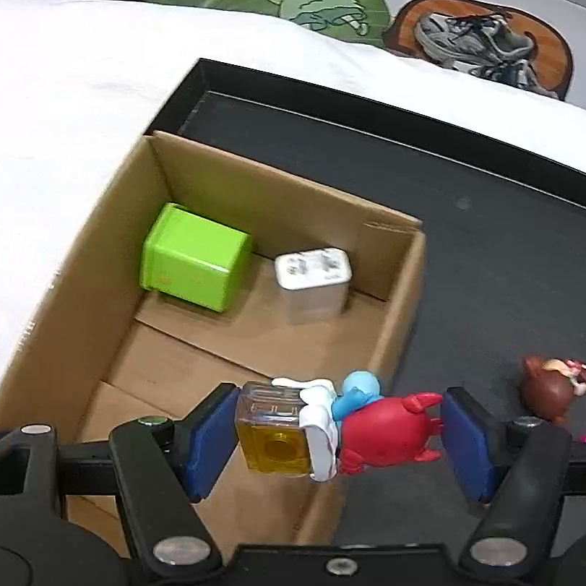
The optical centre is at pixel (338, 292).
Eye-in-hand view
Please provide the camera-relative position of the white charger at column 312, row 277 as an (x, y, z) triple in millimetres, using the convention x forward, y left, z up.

(285, 16, -5)

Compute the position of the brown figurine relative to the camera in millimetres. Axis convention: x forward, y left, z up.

(288, -119, -67)

